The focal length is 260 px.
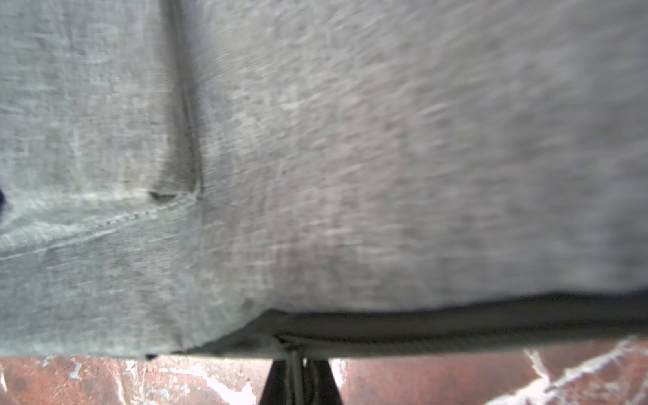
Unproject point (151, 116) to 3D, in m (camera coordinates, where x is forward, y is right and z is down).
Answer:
(0.084, -0.059, -0.027)

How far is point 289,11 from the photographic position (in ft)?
0.271

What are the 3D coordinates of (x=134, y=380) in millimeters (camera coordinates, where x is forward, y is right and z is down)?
(126, -96, 84)

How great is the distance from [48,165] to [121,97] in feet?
0.115

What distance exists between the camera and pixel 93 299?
9.7cm

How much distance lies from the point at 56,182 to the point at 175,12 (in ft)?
0.230

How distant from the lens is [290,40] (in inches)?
3.29

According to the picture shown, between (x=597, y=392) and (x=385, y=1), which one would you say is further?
(x=597, y=392)

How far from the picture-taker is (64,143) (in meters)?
0.084

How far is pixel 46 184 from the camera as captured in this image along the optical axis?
0.279ft

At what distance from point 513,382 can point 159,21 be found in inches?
7.89

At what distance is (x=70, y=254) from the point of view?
0.101m

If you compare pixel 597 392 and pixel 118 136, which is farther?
pixel 597 392

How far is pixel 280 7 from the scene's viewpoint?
8.3 centimetres

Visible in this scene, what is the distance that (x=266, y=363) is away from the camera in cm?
12.7

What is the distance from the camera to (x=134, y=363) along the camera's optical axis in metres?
0.125

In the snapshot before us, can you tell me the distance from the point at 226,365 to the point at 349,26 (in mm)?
144

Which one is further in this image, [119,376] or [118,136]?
[119,376]

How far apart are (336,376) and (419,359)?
40 mm

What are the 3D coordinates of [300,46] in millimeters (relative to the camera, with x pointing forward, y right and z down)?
(83, -8, -46)
